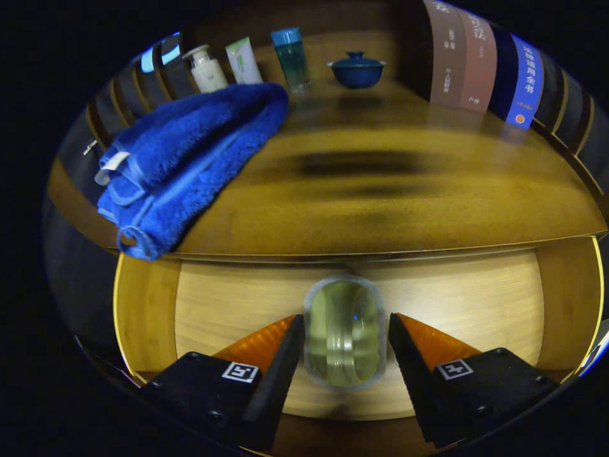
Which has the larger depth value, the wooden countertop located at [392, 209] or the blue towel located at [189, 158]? I think the blue towel.
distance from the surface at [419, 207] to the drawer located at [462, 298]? My estimate is 6.7 cm.
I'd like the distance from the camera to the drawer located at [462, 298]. It's roughly 8.7 cm from the lens.
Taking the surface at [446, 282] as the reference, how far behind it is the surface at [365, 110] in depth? By about 6.6 cm.
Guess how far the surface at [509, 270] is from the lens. Maybe 8.1 cm.
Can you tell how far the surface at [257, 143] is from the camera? Around 15.3 cm.
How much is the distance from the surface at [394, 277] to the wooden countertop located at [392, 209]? It comes to 4.6 cm.
